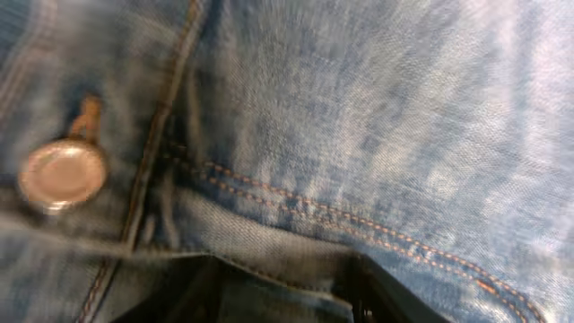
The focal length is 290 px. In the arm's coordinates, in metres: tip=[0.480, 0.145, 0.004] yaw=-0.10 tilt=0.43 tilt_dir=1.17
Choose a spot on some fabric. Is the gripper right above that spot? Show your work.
Fabric: at (377, 135)
Going straight down, the gripper lands at: (284, 265)
Error right in the picture ≈ 0.033 m
Error up in the picture ≈ 0.042 m
Picture right, in the arm's axes = (cos(yaw), sin(yaw)) = (cos(-0.10), sin(-0.10)) = (0.995, -0.100)
Picture up, in the arm's axes = (-sin(yaw), cos(yaw)) = (0.100, 0.995)
Move = error right · picture right + error up · picture up = 0.033 · (0.995, -0.100) + 0.042 · (0.100, 0.995) = (0.037, 0.038) m
Goal = tip + move = (0.480, 0.145) + (0.037, 0.038) = (0.517, 0.183) m
Length of the move = √(0.037² + 0.038²) = 0.053 m
Lined up (within 0.02 m)? 0.053 ≥ 0.02, so no
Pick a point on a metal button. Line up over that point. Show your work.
Metal button: at (61, 172)
Going straight down, the gripper lands at: (284, 265)
Error right in the picture ≈ -0.071 m
Error up in the picture ≈ 0.029 m
Picture right, in the arm's axes = (cos(yaw), sin(yaw)) = (cos(-0.10), sin(-0.10)) = (0.995, -0.100)
Picture up, in the arm's axes = (-sin(yaw), cos(yaw)) = (0.100, 0.995)
Move = error right · picture right + error up · picture up = -0.071 · (0.995, -0.100) + 0.029 · (0.100, 0.995) = (-0.068, 0.036) m
Goal = tip + move = (0.480, 0.145) + (-0.068, 0.036) = (0.412, 0.181) m
Length of the move = √((-0.068)² + 0.036²) = 0.077 m
Lined up to begin with (within 0.02 m)? 0.077 ≥ 0.02, so no
